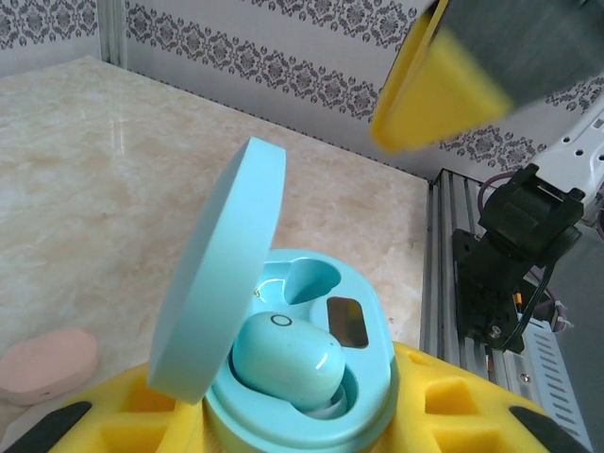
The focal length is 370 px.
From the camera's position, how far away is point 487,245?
0.43m

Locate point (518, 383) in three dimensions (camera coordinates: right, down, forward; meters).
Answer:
(0.218, 0.150, 0.359)

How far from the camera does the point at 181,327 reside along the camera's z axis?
0.05 metres

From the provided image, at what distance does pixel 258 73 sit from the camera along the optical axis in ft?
2.40

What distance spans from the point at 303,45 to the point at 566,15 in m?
0.63

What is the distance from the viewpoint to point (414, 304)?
0.41m

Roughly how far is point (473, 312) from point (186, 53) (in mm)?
709

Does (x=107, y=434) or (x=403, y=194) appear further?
(x=403, y=194)

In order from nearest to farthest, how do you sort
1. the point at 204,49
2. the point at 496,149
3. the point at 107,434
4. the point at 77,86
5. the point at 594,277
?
the point at 107,434 → the point at 594,277 → the point at 77,86 → the point at 496,149 → the point at 204,49

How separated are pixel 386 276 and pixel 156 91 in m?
0.54

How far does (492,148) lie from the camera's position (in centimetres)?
67.4

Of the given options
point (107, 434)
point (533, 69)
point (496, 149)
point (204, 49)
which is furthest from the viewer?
point (204, 49)

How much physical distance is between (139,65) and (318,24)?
40.9cm

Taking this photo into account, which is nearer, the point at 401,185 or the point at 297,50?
the point at 401,185

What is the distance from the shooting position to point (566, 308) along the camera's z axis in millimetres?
471

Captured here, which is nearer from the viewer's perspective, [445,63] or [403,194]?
[445,63]

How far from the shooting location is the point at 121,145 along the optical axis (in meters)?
0.52

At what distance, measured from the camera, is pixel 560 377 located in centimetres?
37.8

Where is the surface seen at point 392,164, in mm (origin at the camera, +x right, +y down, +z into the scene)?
(194, -131, 748)

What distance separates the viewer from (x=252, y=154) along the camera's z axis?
0.07 m

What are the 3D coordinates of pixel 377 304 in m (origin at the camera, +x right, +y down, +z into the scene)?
(0.020, 0.018, 0.089)

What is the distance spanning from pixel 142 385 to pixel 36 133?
21.80 inches

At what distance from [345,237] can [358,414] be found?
1.378ft
